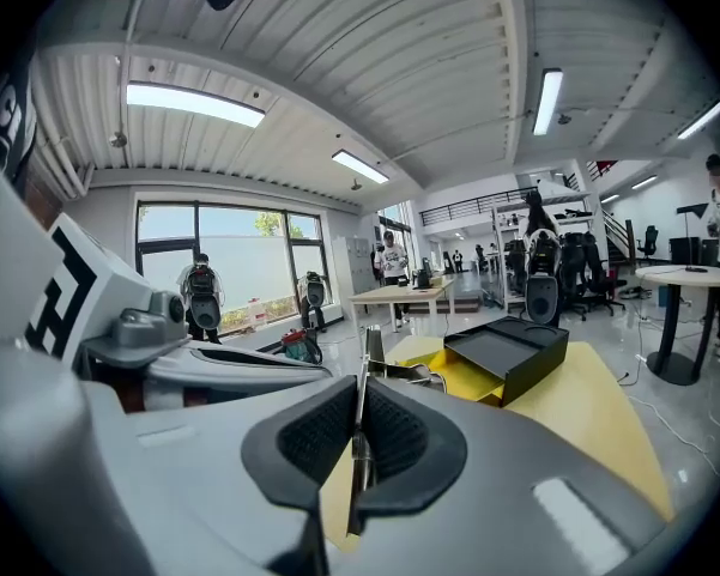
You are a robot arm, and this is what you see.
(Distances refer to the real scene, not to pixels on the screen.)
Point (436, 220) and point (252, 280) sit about 15.50m from each other.
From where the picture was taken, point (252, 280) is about 9.61m away.
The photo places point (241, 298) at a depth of 9.06m.
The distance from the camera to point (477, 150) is 7.77m.
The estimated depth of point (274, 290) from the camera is 10.62m.
